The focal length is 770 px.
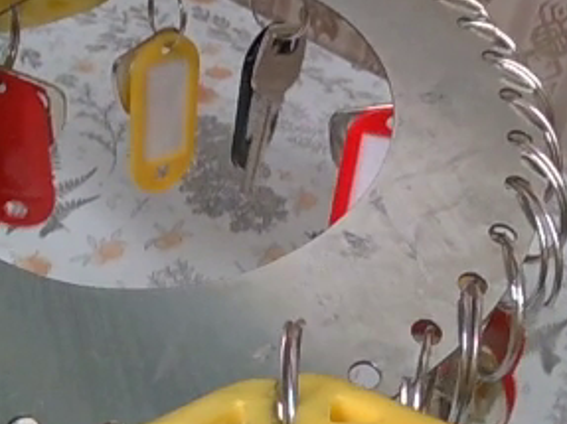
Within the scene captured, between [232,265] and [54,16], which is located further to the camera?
[232,265]

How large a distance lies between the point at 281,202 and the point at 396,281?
386 millimetres

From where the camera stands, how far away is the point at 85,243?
44.8 centimetres

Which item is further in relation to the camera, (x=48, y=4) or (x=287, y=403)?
(x=48, y=4)

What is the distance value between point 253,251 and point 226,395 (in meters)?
0.376

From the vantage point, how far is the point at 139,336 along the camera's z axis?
4.42 inches

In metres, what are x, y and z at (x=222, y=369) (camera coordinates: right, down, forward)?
(-0.008, 0.021, 0.109)

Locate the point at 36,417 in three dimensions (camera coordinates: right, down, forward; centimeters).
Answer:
(-3.3, 2.8, 10.7)

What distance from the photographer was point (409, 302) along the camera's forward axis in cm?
11.5

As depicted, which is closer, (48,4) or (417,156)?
(417,156)

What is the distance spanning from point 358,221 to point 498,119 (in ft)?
0.119

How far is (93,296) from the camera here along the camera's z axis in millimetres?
116

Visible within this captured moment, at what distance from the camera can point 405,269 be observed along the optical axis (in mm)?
118

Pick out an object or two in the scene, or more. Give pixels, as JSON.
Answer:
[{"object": "keyring", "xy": [129, 320]}]

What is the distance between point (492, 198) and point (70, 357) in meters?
0.070

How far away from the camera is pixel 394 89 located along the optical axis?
14.3cm

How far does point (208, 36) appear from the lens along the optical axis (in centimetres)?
66.2

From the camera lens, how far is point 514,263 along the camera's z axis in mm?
119
